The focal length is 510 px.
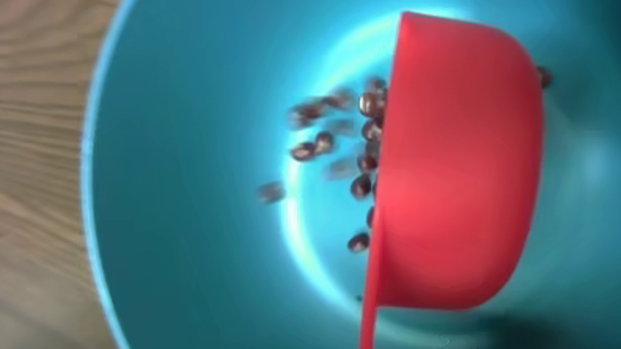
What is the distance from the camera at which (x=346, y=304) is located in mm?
193

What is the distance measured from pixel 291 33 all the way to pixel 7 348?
0.300 metres

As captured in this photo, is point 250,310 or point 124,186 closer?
point 124,186

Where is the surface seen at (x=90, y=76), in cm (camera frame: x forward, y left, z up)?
(29.2, 11.6, 5.2)

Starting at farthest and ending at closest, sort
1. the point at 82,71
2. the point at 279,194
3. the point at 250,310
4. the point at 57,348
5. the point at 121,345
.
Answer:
the point at 57,348 → the point at 82,71 → the point at 279,194 → the point at 250,310 → the point at 121,345

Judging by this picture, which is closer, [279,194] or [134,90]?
[134,90]

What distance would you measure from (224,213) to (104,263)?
4.4 cm

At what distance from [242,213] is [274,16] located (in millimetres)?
68

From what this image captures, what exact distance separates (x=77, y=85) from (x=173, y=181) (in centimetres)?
16.2

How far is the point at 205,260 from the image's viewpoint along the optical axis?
0.173 m

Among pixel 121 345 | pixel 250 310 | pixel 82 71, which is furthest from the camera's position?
pixel 82 71

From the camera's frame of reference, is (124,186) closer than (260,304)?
Yes

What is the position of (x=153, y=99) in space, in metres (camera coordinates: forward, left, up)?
(0.154, 0.044, 0.021)

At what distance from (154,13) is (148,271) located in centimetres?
7.3

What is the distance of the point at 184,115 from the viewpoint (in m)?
0.164

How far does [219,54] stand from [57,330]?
24.1 centimetres

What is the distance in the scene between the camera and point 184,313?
0.528 feet

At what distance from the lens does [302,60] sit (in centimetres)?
18.1

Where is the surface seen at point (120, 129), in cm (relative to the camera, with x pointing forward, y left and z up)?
(15.0, 5.2, 1.2)

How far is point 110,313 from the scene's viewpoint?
0.483 ft

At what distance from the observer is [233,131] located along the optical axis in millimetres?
179

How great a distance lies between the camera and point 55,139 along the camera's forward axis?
0.308m

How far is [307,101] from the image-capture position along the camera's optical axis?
0.191 metres
